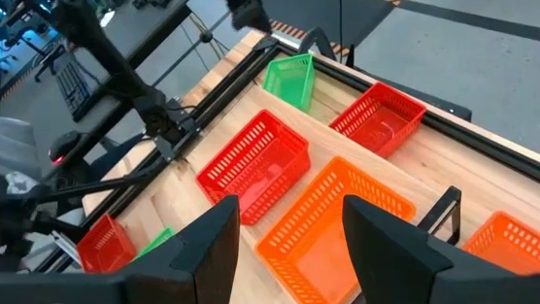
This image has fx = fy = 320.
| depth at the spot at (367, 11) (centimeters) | 203.4 |
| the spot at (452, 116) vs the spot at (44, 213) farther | spot at (44, 213) |
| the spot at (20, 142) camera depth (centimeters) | 122.6 |
